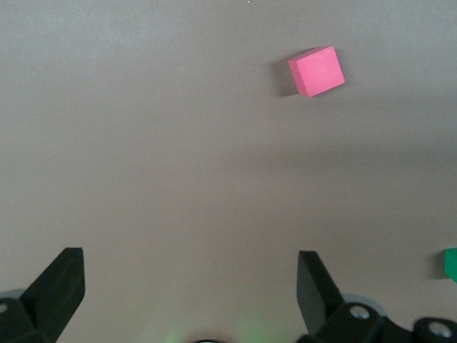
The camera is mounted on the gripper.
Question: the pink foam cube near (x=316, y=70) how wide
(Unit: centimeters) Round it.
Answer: In reality, the pink foam cube near (x=316, y=70) is 7 centimeters wide.

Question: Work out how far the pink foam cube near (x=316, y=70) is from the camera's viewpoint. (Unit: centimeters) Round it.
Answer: The pink foam cube near (x=316, y=70) is at a depth of 54 centimeters.

